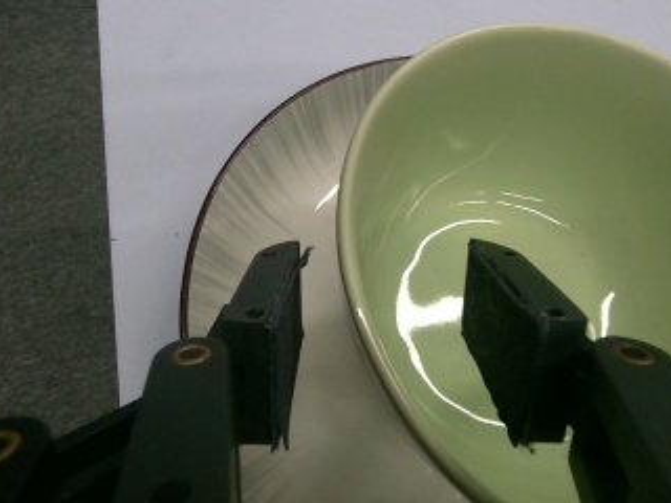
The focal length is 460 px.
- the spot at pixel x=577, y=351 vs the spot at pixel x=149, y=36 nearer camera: the spot at pixel x=577, y=351
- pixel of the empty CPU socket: not visible
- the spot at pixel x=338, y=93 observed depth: 15.5 centimeters
